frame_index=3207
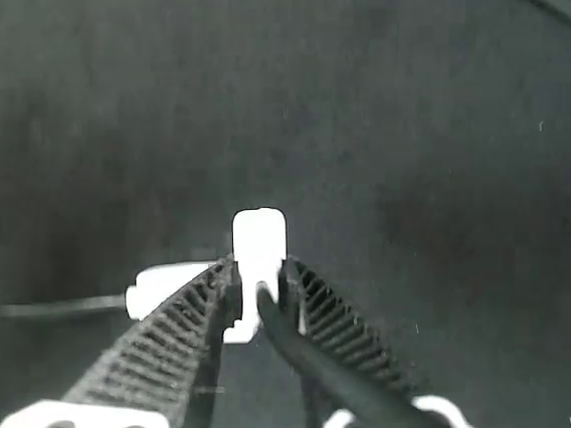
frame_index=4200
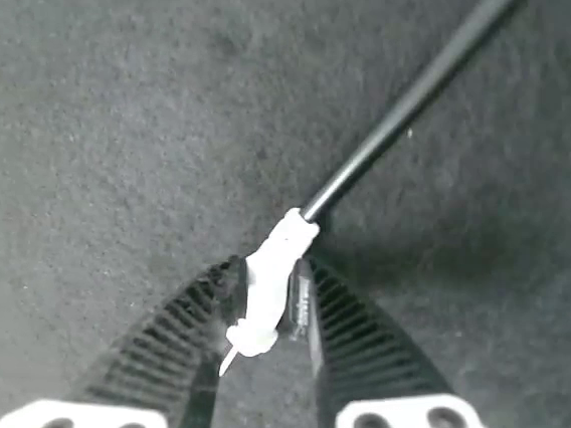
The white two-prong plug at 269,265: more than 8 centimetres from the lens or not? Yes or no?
Yes.

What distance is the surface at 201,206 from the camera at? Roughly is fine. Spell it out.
Thirteen centimetres.

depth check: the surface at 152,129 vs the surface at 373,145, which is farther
The surface at 152,129.

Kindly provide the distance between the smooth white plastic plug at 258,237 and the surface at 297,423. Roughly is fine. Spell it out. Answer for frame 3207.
Twelve centimetres.

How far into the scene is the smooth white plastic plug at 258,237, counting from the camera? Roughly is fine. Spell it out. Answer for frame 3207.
Thirteen centimetres.

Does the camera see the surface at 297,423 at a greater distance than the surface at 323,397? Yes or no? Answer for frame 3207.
Yes.

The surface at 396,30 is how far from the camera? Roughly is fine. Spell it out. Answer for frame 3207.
Twenty centimetres.

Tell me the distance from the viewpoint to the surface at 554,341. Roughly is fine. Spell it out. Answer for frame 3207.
Twenty centimetres.

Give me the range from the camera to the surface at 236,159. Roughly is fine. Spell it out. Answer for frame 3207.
Twenty-one centimetres.

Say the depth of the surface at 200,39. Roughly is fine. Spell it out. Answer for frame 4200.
Twelve centimetres.

